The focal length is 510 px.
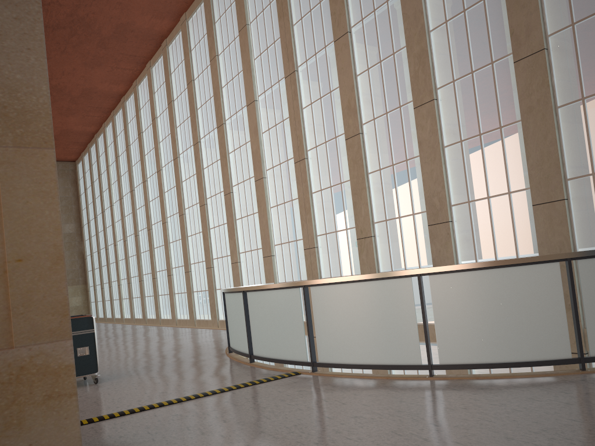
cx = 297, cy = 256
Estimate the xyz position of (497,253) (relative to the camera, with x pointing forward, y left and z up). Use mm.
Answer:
(13386, -5196, 83)

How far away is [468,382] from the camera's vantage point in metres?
7.68

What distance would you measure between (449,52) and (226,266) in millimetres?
16222

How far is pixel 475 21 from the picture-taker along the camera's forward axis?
13.5 m

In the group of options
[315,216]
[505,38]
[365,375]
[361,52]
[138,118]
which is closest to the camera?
[365,375]

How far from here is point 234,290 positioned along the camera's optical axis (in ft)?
40.5

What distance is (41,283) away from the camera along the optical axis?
17.6ft

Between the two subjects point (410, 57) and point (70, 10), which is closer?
point (410, 57)

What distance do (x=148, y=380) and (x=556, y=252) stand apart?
965cm

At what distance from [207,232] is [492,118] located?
18.3 m

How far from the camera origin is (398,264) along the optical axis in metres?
16.4

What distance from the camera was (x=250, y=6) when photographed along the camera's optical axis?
23.1 metres

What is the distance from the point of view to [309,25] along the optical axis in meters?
19.4

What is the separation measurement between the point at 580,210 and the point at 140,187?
32633 millimetres

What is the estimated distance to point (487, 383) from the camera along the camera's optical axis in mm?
7512

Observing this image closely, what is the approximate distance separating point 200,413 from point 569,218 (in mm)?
9194

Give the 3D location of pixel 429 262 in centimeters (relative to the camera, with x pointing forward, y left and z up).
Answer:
(1532, -394, -16)

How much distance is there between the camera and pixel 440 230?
48.3ft

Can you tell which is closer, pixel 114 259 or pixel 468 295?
pixel 468 295

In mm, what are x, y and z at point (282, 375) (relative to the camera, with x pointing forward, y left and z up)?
(9747, 292, -2252)

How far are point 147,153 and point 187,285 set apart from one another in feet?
36.2

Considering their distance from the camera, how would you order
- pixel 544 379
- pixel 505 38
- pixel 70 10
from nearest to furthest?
pixel 544 379
pixel 505 38
pixel 70 10
